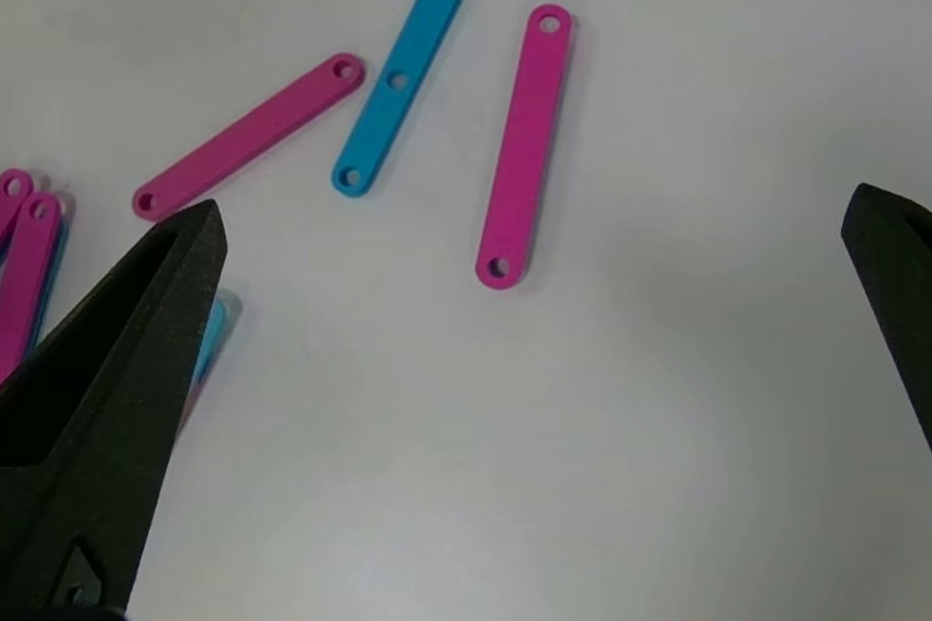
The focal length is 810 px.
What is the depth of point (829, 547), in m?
0.32
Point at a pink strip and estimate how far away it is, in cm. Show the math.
Position in the image: (332, 81)
Edges: (137, 213), (359, 61)
Size in pixels = sqrt((359 - 137)^2 + (213 - 61)^2) = 269 px
Physical size ≈ 13.1 cm
Depth = focal length * physical size / size in pixels = 810 * 13.1 / 269 = 39.4 cm
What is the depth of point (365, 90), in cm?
38.9
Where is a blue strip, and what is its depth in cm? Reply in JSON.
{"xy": [364, 152], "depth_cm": 37.3}
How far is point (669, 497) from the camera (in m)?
0.33
